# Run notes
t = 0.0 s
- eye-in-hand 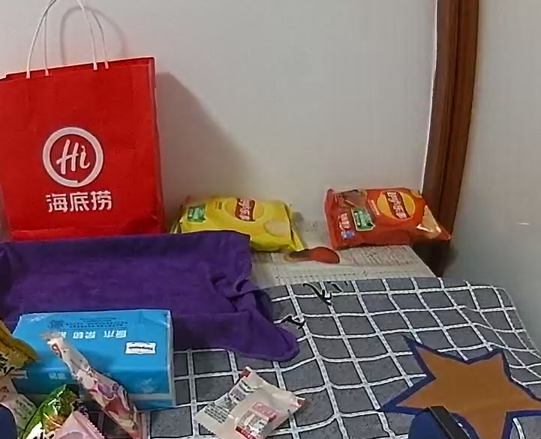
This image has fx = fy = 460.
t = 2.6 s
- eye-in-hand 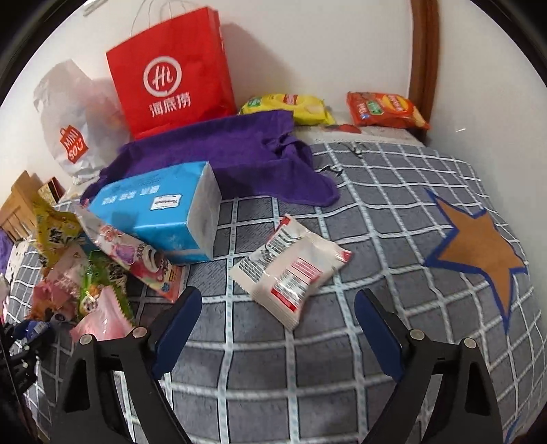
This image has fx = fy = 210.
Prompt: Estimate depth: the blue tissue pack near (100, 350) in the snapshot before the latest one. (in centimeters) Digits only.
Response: 36.4

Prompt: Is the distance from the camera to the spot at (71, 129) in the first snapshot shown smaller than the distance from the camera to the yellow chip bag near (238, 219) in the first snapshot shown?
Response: yes

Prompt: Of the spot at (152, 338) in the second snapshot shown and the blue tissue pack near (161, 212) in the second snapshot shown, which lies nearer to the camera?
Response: spot at (152, 338) in the second snapshot shown

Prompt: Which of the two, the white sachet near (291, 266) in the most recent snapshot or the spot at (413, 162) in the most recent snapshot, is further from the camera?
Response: spot at (413, 162) in the most recent snapshot

